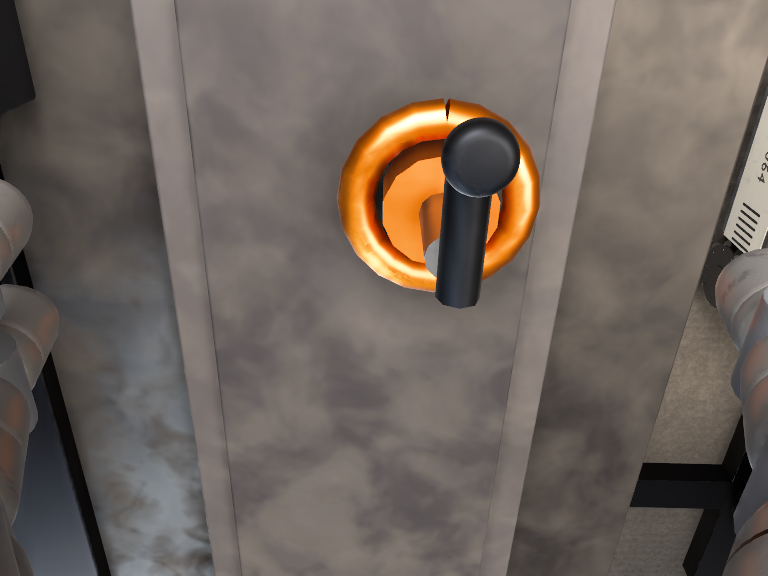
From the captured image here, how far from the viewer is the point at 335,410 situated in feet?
1.187

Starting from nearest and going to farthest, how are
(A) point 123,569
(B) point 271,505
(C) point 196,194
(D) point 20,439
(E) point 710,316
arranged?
(D) point 20,439, (C) point 196,194, (B) point 271,505, (A) point 123,569, (E) point 710,316

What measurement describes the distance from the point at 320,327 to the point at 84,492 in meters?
0.213

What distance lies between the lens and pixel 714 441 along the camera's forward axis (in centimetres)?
138.6

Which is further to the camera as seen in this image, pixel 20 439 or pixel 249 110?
pixel 249 110

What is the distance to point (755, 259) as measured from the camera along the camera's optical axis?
0.403 feet

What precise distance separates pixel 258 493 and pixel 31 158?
0.225 metres

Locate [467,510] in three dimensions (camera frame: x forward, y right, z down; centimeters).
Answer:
(40.1, 5.2, 13.8)

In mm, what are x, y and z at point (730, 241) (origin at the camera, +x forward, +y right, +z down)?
(1094, 587, -79)

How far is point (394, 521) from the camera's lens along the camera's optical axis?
40.6cm

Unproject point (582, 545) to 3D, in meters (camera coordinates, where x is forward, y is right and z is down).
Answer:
(0.453, 0.139, 0.180)

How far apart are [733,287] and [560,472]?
0.323 meters

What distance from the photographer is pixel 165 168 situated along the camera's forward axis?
11.76 inches

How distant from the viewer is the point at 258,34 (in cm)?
26.4

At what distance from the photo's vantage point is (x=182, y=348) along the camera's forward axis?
0.349 metres

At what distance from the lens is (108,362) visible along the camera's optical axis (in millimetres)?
375

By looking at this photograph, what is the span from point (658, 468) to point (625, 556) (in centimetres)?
36.6

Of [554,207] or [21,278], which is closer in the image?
[554,207]

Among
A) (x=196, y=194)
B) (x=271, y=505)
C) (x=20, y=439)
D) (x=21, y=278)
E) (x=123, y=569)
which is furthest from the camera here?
(x=123, y=569)

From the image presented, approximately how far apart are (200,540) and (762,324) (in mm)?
428

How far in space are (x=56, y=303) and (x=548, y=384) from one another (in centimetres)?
28.3

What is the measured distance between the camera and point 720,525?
4.495 ft

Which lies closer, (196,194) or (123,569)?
(196,194)
